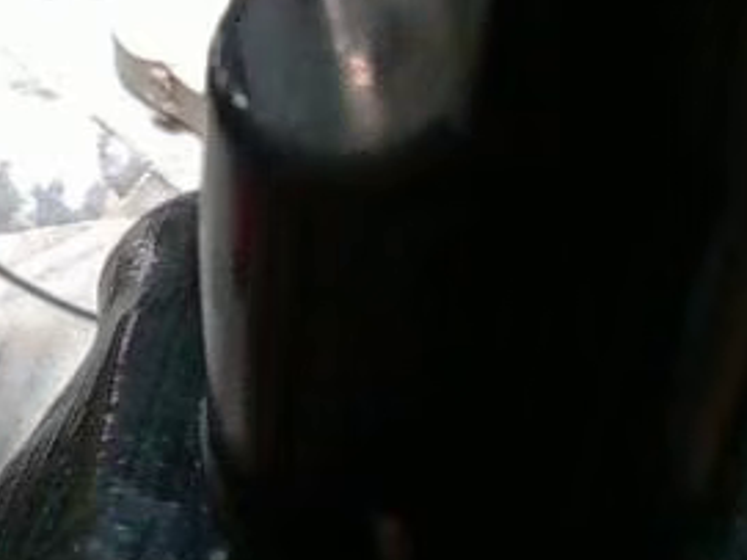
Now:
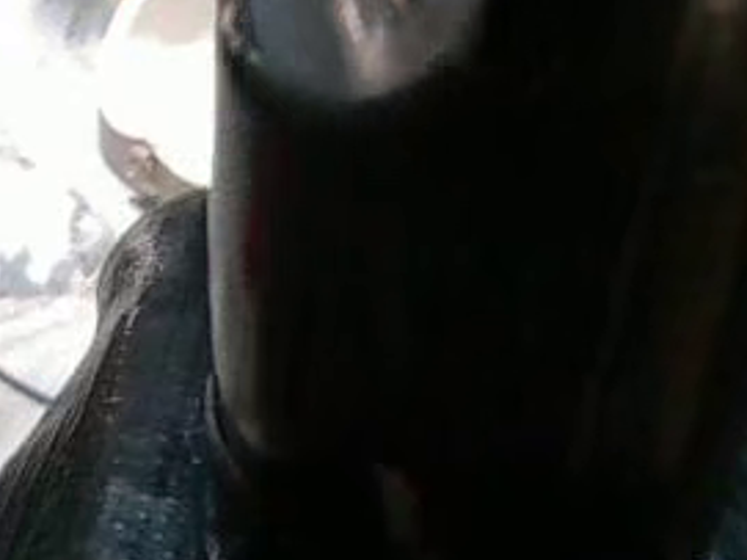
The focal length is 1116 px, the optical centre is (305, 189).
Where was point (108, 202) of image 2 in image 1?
[132, 125]
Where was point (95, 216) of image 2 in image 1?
[121, 140]
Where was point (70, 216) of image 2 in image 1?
[97, 143]
